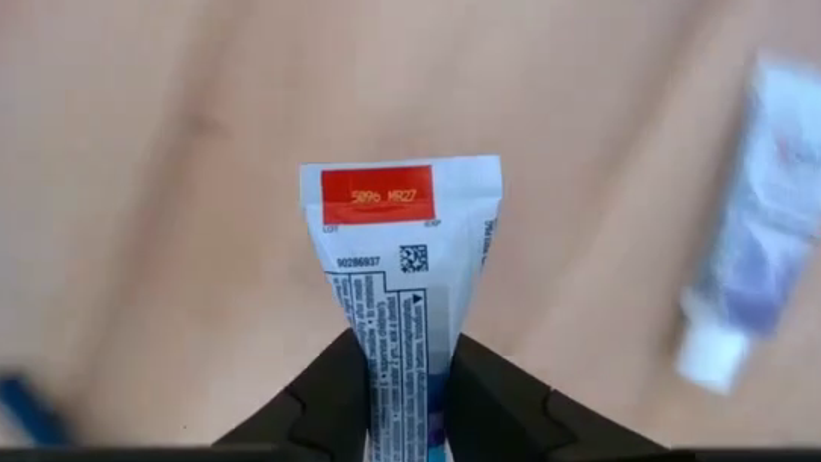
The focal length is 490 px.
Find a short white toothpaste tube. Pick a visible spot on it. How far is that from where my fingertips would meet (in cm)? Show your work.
Where the fingertips would meet: at (405, 355), depth ≈ 11.0 cm
Short white toothpaste tube: at (782, 197), depth ≈ 15.4 cm
Ahead = object depth - fingertip depth = 15.4 - 11.0 = 4.4 cm
Right of the fingertips ≈ 12.4 cm
Down from the fingertips ≈ -4.2 cm
Straight-line distance = √(ahead² + right² + down²) = √(4.4² + 12.4² + (-4.2)²) = 13.8 cm
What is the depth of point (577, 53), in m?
0.154
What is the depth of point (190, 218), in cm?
16.7
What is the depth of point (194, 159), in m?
0.162
